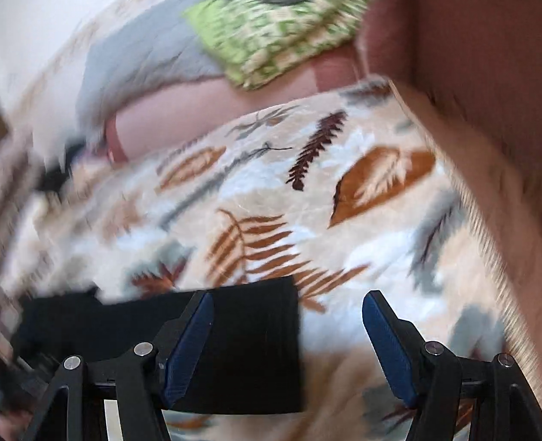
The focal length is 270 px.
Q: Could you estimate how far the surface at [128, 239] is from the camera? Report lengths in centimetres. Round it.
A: The depth is 41 centimetres.
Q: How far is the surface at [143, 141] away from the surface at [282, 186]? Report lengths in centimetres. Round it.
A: About 59 centimetres.
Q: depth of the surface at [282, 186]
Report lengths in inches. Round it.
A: The depth is 14 inches.
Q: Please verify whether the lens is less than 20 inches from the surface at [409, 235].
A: yes
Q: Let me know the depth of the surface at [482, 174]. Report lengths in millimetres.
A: That's 241 millimetres.
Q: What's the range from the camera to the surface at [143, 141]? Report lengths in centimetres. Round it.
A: I'd estimate 73 centimetres.
